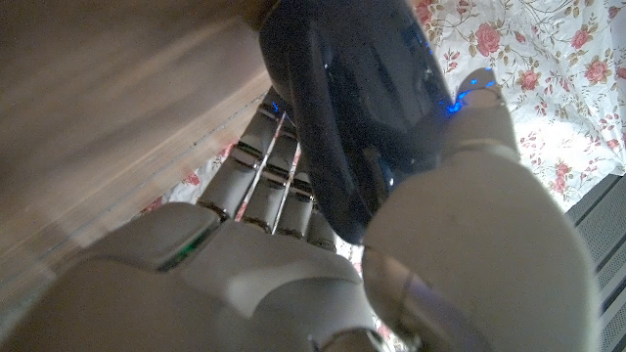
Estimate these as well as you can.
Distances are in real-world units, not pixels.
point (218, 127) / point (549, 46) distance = 0.99m
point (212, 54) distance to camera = 0.10m
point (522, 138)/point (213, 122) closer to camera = Point (213, 122)
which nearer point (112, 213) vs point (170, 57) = Point (170, 57)
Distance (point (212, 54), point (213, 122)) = 0.13m
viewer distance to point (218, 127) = 0.26m
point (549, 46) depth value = 0.68m
